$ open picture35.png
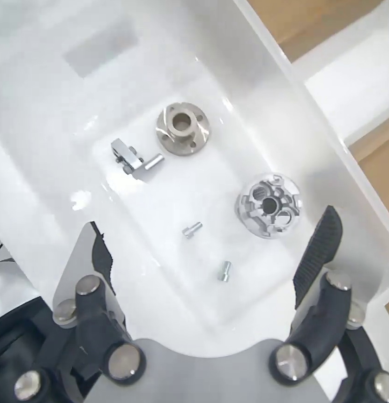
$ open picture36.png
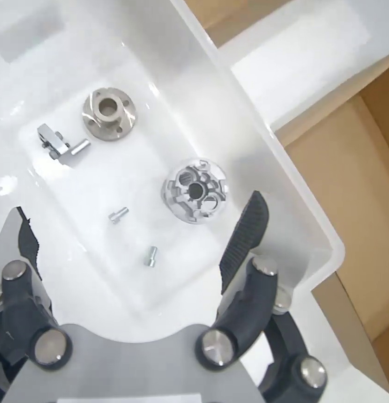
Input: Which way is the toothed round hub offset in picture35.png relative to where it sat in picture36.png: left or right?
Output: Right.
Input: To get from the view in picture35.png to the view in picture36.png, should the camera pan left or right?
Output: Right.
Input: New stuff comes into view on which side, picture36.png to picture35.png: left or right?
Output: Left.
